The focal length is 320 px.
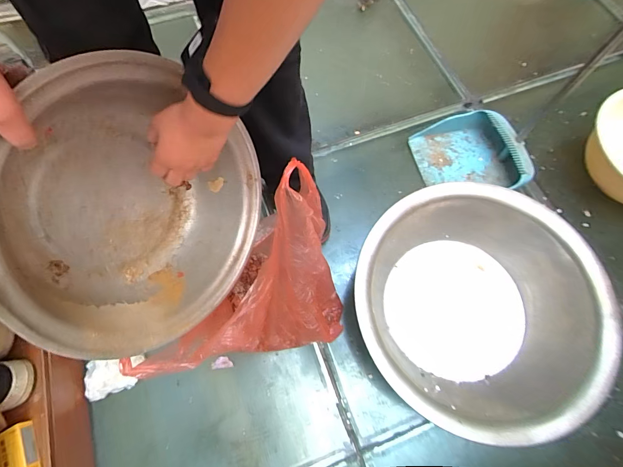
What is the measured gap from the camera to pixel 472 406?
0.582 meters

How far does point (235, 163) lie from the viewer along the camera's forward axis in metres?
0.552

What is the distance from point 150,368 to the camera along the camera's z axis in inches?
17.33

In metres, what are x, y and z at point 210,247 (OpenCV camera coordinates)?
(-0.182, 0.024, 0.585)

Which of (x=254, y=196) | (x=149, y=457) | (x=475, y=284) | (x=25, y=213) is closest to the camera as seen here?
(x=25, y=213)

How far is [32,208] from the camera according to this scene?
414 mm

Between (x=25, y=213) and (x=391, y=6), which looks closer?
(x=25, y=213)

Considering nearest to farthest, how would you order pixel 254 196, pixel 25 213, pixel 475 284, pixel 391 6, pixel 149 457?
1. pixel 25 213
2. pixel 254 196
3. pixel 149 457
4. pixel 475 284
5. pixel 391 6

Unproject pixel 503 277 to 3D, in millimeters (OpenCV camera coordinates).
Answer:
(443, 100, 738)

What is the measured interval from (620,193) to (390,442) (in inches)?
30.61

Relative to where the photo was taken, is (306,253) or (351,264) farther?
(351,264)

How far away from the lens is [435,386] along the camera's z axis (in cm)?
63.3

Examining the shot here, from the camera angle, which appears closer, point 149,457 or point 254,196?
point 254,196

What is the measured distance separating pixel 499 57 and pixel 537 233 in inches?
31.59

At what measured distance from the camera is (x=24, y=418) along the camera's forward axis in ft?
1.851

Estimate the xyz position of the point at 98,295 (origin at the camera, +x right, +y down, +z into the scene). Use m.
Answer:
(-0.319, 0.092, 0.490)

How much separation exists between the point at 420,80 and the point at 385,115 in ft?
0.596

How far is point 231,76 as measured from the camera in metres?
0.298

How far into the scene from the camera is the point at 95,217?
47.8 centimetres

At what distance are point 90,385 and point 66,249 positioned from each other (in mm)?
364

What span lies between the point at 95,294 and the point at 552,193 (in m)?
1.023

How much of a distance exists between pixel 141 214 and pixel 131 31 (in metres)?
0.263

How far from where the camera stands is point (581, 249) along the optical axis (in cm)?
61.3
